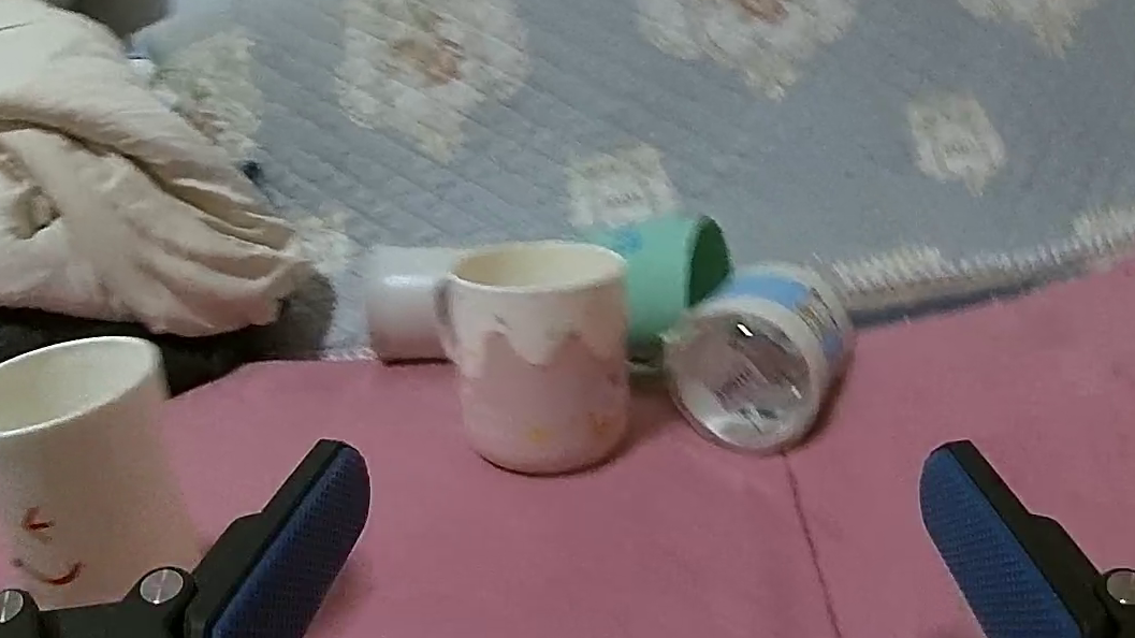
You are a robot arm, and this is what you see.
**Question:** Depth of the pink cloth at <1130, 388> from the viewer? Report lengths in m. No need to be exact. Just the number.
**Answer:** 0.26

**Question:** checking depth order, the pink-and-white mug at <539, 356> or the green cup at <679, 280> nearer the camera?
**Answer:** pink-and-white mug

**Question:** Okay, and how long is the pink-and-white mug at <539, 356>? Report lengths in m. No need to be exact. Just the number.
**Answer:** 0.11

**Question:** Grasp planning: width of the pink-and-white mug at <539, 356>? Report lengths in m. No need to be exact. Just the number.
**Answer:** 0.08

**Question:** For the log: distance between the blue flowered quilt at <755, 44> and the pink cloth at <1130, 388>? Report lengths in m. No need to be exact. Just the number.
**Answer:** 0.40

